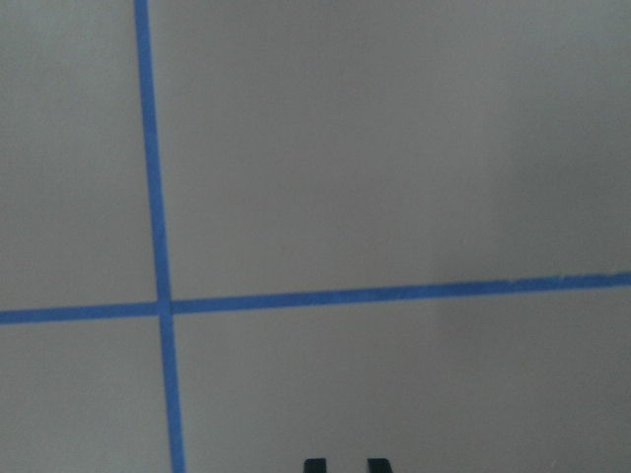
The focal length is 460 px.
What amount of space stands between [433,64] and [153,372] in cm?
26.7

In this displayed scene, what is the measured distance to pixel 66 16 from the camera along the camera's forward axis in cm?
30.3

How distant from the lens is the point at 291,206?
11.55 inches

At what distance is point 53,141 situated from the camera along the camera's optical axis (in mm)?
302

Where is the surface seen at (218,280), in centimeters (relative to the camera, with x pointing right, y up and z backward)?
(-6.3, -2.6, -29.5)

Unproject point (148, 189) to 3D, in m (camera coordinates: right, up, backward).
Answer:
(-0.109, 0.032, -0.298)

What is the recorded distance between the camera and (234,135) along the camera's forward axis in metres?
0.296

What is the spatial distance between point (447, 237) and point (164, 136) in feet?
0.632

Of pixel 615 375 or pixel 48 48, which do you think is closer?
pixel 615 375

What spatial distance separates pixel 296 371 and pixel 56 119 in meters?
0.228

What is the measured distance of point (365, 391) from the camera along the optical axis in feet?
0.948

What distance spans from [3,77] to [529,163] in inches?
13.72

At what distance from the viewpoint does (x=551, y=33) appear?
11.41 inches

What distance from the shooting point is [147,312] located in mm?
298

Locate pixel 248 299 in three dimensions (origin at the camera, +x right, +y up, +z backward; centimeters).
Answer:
(-4.3, -3.8, -29.4)

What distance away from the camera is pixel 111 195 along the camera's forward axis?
11.78 inches

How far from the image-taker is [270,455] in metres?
0.289

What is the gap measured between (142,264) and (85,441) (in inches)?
4.79

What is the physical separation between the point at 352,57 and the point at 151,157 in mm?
145
